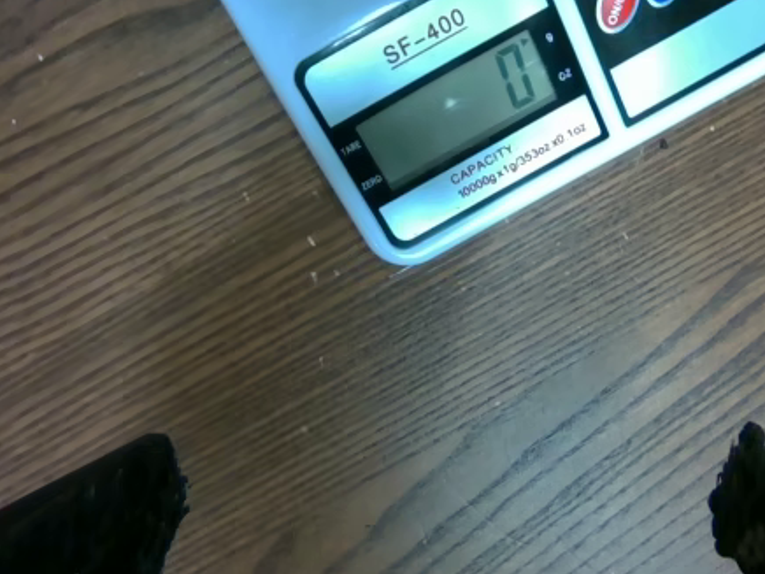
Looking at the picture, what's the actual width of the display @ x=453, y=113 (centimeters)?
Approximately 1.9 centimeters.
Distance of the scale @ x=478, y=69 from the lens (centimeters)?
It's roughly 14.8 centimeters from the lens.
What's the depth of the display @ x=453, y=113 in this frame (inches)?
Maybe 5.9 inches.
